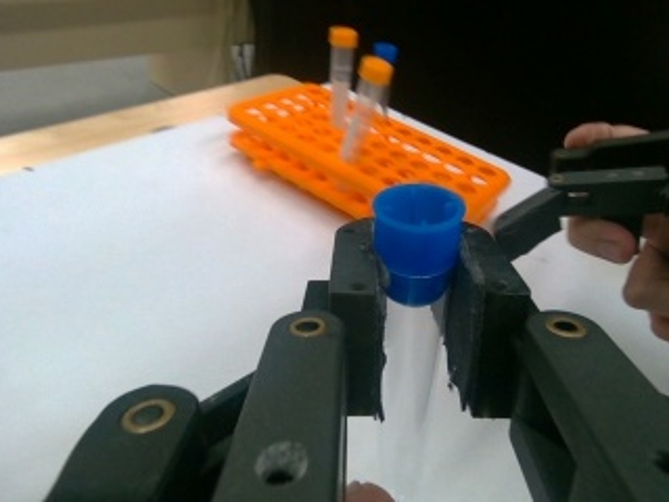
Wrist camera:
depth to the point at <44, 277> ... 30.0 cm
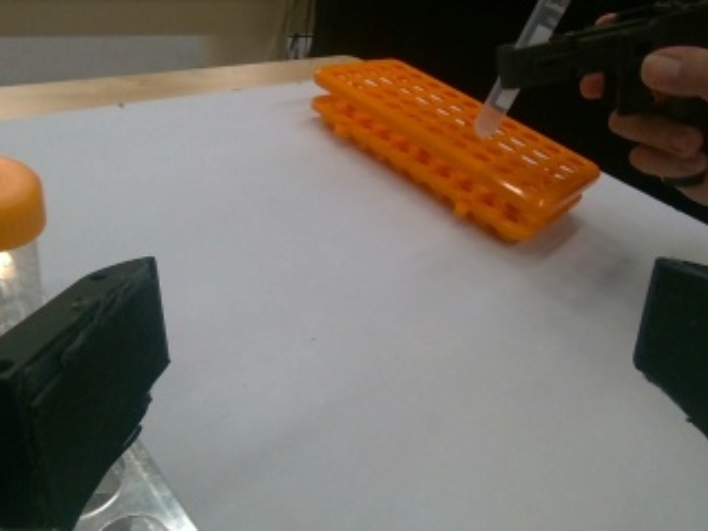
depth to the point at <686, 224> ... 47.2 cm
